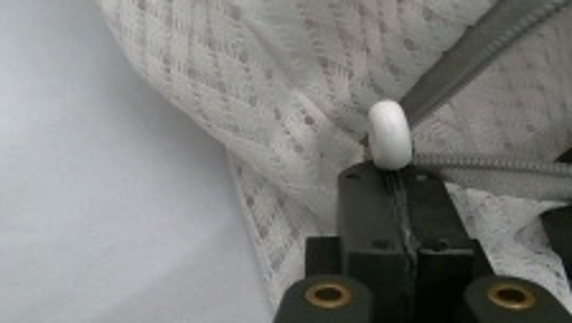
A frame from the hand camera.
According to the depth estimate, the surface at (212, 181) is 0.117 metres from the camera.
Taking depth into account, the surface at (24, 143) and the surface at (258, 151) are 0.048 metres apart.
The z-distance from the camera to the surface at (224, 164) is 0.120 metres.
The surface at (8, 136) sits 0.118 metres from the camera.
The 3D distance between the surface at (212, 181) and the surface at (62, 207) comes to 0.029 metres.
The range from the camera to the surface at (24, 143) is 0.117 metres.
